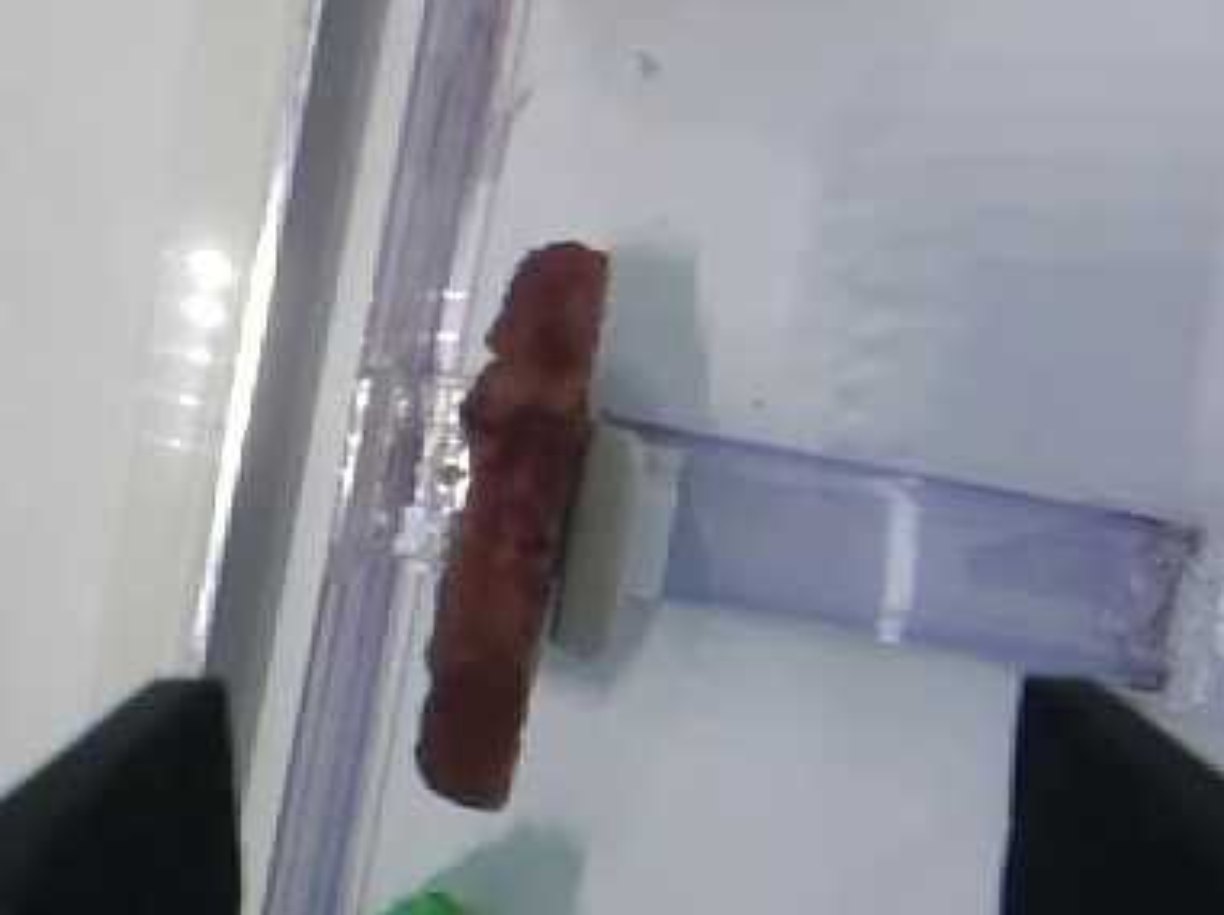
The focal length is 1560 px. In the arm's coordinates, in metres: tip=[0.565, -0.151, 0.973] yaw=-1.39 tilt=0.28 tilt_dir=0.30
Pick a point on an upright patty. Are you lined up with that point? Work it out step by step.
Upright patty: pixel (505, 573)
Where the gripper would land: (644, 522)
Offset right in the picture ≈ -0.018 m
Offset up in the picture ≈ 0.000 m
Picture right, in the arm's axes = (cos(yaw), sin(yaw)) = (cos(-1.39), sin(-1.39)) = (0.180, -0.984)
Picture up, in the arm's axes = (-sin(yaw), cos(yaw)) = (0.984, 0.180)
Move = offset right * picture right + offset up * picture up = -0.018 * (0.180, -0.984) + 0.000 * (0.984, 0.180) = (-0.003, 0.018) m
Goal = tip + move = (0.565, -0.151) + (-0.003, 0.018) = (0.562, -0.133) m
Distance to move = sqrt((-0.003)^2 + 0.018^2) = 0.018 m
Lined up (within 0.02 m)? 0.018 < 0.02, so yes
